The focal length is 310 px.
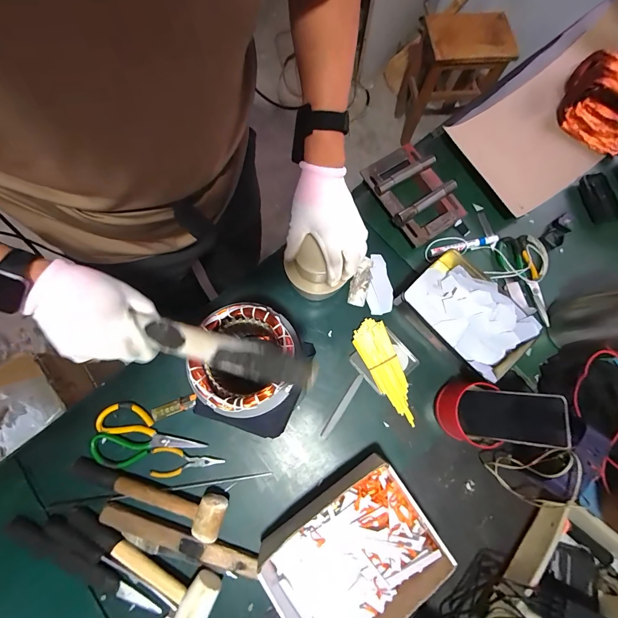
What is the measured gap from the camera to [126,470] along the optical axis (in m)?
0.52

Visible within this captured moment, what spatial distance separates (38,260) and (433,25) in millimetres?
1550

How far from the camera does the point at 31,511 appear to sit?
19.77 inches

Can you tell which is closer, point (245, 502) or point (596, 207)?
point (245, 502)

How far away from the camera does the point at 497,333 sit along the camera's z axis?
1.864 ft

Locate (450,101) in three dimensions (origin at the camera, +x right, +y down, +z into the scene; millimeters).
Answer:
(724, -1064, 1609)

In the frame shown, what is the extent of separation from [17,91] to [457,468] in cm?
71.0

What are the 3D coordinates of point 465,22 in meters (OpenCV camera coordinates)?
(0.596, -1.092, 1.198)

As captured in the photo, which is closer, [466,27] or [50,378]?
[50,378]

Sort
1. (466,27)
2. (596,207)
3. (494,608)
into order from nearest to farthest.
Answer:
1. (494,608)
2. (596,207)
3. (466,27)

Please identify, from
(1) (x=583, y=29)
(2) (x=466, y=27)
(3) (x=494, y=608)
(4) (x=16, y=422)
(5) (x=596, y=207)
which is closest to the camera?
(3) (x=494, y=608)

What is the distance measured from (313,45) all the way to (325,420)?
548 millimetres

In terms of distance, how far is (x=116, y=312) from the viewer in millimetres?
328

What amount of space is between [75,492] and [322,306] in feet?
1.70

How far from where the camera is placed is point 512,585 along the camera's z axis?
471mm

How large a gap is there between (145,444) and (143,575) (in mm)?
189

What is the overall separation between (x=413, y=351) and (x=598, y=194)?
1.746ft

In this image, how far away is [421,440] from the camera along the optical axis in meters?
0.56

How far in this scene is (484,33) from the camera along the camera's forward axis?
1.19 meters

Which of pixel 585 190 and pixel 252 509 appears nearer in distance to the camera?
pixel 252 509

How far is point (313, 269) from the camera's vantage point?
0.47 m

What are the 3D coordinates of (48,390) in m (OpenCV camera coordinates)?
(-0.744, 0.233, 0.897)

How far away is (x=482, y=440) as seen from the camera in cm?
53.1
